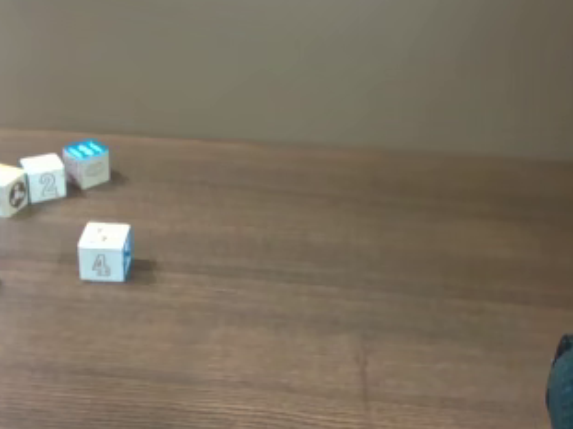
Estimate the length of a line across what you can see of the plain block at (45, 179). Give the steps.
Physical size ≈ 3.9 cm
Edges: (41, 155), (49, 200)
Size in the image = √((49 − 41)² + (200 − 155)²) = 46 px
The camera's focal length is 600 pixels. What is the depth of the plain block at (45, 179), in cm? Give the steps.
Distance from the camera = focal length × physical size ÷ size in the image = 600 × 3.9 ÷ 46 = 50.9 cm
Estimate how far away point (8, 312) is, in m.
0.376
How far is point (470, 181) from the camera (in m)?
0.590
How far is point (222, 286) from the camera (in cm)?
41.6
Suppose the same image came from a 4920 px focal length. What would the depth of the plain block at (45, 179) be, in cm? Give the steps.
Distance from the camera = focal length × physical size ÷ size in the image = 4920 × 3.9 ÷ 46 = 417.1 cm
